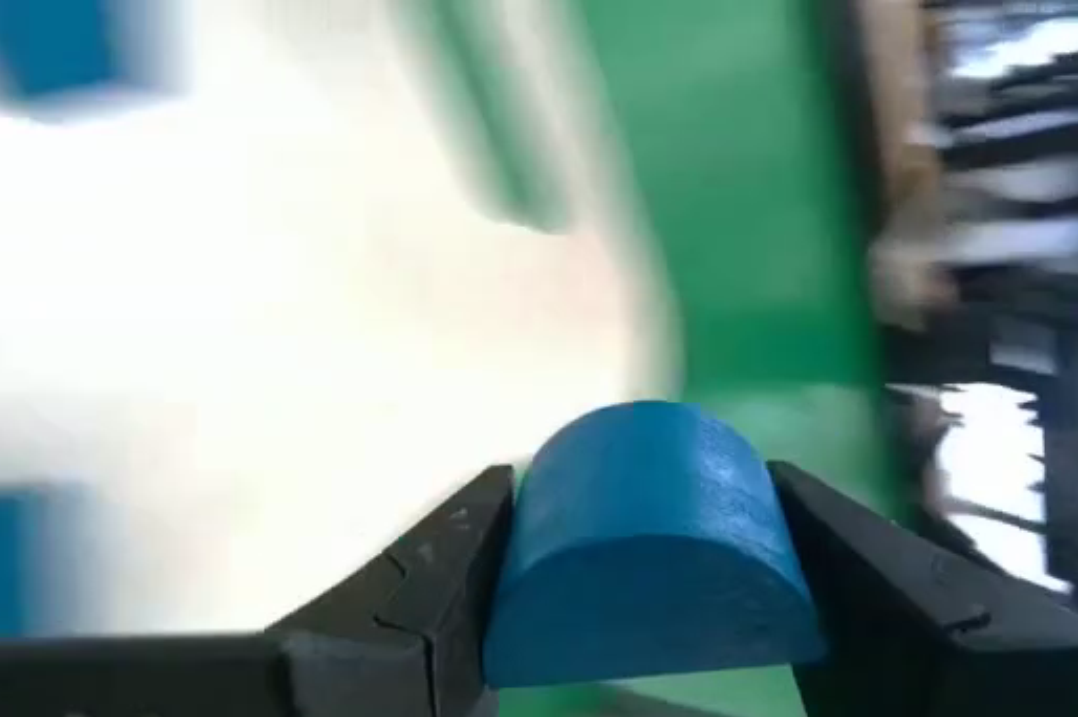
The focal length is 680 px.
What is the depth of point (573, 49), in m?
0.251
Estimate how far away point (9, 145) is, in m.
0.129
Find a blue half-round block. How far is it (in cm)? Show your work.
Position in the image: (653, 579)
Opposite edges: (507, 551), (785, 525)
Size in the image = √((785 - 507)² + (551 - 525)²) = 279 px
Real size ≈ 3.3 cm
Depth = focal length · real size / size in the image = 680 · 3.3 / 279 = 8.0 cm
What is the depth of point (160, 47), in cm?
14.6
